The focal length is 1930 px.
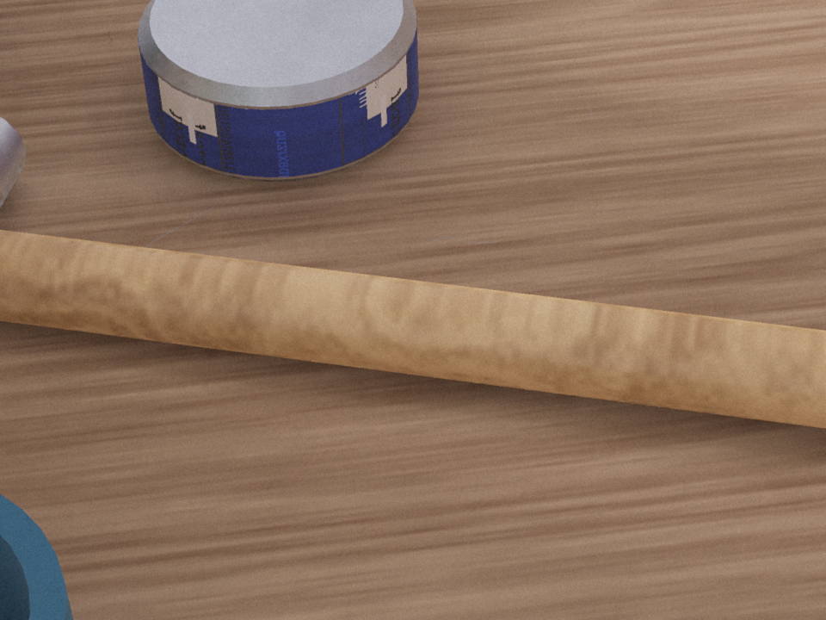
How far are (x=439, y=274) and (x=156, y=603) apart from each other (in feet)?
0.45

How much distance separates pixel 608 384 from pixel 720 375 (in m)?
0.03

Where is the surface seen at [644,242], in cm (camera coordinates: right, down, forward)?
(6.7, -1.9, 55.5)

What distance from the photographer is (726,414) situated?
1.630 ft

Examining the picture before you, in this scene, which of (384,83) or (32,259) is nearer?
(32,259)

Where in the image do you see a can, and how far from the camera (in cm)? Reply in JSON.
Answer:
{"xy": [279, 82], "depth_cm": 55.8}

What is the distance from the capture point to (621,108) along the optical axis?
603 mm

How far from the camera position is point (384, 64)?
0.57 m

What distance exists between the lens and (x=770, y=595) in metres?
0.46

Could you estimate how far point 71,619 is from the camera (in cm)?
41.1

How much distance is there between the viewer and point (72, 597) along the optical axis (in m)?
0.47

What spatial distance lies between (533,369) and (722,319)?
50 millimetres

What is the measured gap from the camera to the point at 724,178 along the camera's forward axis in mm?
576

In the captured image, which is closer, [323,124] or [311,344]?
[311,344]

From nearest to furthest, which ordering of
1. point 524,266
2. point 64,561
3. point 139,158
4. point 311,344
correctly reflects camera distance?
point 64,561 → point 311,344 → point 524,266 → point 139,158

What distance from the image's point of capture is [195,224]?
566mm

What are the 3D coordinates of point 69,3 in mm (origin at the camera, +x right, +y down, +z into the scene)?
(-117, -104, 654)

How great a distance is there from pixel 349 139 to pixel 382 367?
9.2 cm
